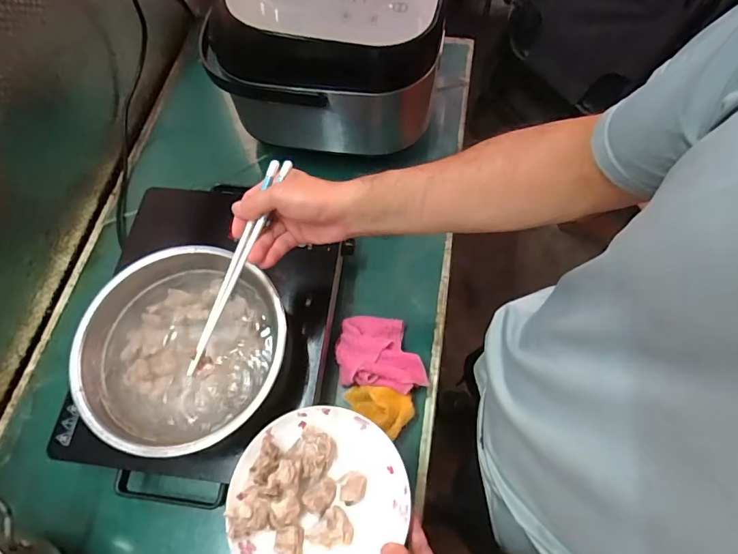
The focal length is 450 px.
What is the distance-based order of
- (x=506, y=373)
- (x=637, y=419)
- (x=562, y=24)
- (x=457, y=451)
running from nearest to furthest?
(x=637, y=419) → (x=506, y=373) → (x=457, y=451) → (x=562, y=24)

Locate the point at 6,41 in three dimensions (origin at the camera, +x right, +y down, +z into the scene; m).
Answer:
(-0.475, -0.309, 0.587)

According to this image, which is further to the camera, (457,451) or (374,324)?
(457,451)

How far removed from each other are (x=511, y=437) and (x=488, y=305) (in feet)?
4.046

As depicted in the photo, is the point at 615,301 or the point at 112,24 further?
the point at 112,24

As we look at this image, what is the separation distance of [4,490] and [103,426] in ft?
0.818

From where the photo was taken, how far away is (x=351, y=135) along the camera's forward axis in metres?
0.690

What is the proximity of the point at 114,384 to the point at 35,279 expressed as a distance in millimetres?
266

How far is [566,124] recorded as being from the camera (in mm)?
409

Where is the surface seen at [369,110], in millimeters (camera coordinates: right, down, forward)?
(0, -239, 642)

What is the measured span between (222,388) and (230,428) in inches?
2.43

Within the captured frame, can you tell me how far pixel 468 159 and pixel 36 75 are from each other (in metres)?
0.636

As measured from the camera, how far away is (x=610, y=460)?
26.2 centimetres

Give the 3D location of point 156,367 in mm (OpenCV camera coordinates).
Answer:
(-257, 109, 541)

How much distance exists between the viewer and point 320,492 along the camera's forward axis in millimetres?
450

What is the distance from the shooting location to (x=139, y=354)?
0.548 meters

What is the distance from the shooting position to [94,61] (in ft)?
2.493

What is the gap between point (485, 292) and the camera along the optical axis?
1.574 meters

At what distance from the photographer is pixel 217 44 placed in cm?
61.1

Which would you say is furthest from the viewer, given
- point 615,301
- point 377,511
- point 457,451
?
point 457,451

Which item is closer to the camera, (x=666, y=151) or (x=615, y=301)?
(x=615, y=301)

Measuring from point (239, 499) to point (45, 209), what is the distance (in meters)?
0.536

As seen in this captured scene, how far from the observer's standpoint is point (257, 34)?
576mm
